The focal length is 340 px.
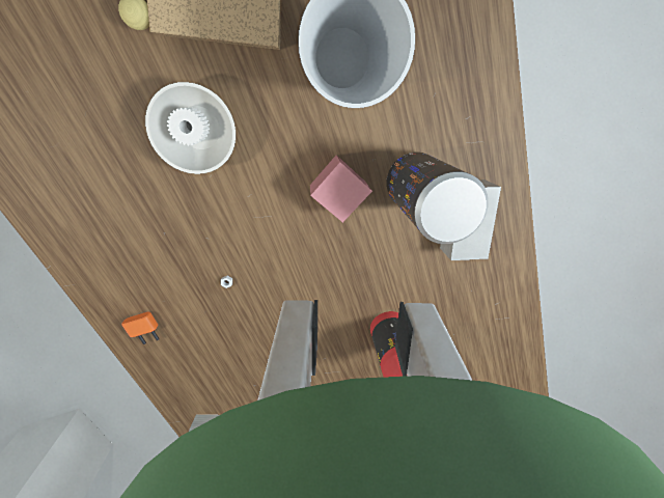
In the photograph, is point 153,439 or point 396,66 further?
point 153,439

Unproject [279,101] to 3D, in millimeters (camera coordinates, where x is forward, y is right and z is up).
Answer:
(365, -56, 157)

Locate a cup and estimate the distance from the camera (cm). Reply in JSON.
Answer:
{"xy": [356, 49], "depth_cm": 34.8}

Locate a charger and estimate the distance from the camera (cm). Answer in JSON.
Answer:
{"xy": [140, 326], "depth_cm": 44.6}

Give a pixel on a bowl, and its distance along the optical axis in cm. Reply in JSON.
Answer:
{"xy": [209, 146], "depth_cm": 37.5}

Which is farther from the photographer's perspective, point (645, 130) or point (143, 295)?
point (645, 130)

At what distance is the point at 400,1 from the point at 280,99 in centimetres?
16.0

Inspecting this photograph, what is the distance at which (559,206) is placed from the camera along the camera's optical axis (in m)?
1.28

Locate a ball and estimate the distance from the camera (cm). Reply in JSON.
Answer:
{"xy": [135, 14], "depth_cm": 30.5}

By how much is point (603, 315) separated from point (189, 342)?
1.73m

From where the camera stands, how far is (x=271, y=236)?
427 millimetres

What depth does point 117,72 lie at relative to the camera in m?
0.34

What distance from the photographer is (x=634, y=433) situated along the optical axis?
1857mm

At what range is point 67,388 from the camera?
144.6cm

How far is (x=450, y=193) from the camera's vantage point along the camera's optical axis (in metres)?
0.29

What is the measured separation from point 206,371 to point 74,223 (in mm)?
262

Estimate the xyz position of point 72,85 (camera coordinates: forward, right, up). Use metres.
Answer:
(0.345, -0.261, 0.164)

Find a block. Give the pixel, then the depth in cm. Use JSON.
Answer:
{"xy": [339, 189], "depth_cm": 36.2}

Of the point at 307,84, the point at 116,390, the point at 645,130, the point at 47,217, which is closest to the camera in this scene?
the point at 307,84

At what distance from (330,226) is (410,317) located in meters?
0.33

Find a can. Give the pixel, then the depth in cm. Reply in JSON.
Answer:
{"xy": [437, 197], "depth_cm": 29.4}

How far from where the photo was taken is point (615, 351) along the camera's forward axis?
5.249 feet

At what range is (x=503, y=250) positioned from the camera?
46.0cm
